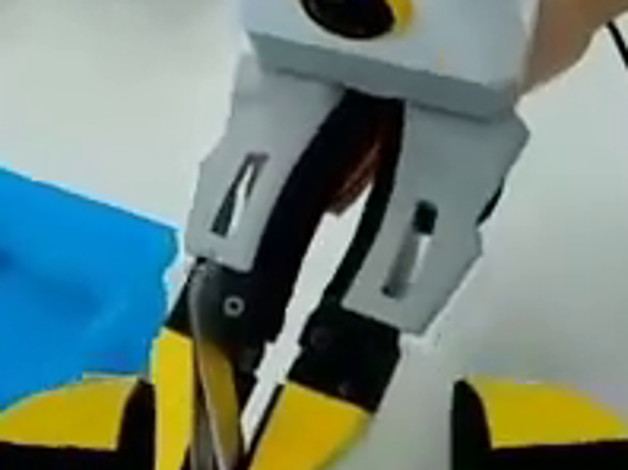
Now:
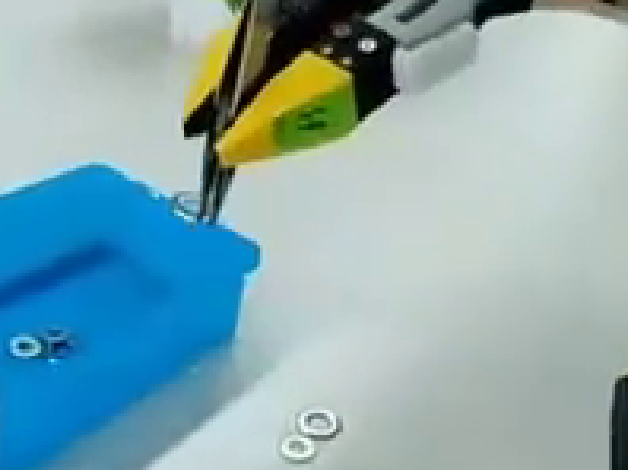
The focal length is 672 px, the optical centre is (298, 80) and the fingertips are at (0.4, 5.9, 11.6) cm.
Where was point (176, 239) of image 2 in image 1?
[73, 227]
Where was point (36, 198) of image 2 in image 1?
out of view
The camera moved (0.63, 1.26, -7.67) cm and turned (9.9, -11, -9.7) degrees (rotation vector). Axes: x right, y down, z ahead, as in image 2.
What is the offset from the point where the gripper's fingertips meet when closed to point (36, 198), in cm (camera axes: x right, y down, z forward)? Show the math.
Match in image 1: out of view, so can't triangulate
Estimated depth ≈ 33.2 cm
Right of the camera ≈ -13.9 cm
Down from the camera ≈ 6.2 cm
Offset = (right, down, depth) - fingertips = (-13.9, 6.2, 33.2) - (0.4, 5.9, 11.6) = (-14.3, 0.3, 21.6) cm
Would the fingertips close on that exact spot? no
